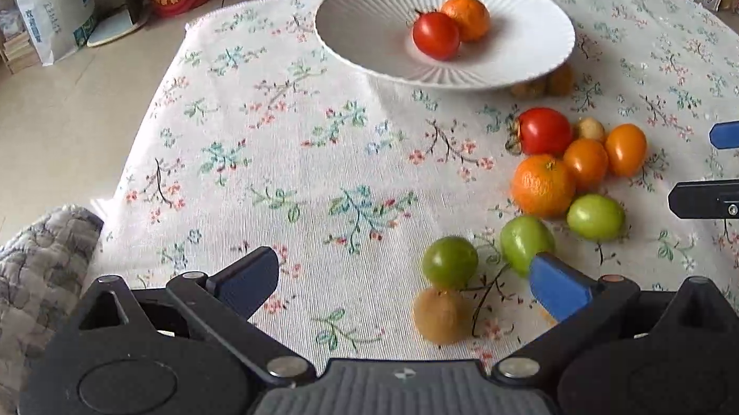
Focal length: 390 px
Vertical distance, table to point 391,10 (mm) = 21
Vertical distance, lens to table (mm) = 183
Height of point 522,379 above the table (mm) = 116
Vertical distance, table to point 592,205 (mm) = 21
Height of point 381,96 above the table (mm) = 0
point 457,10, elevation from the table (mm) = 39
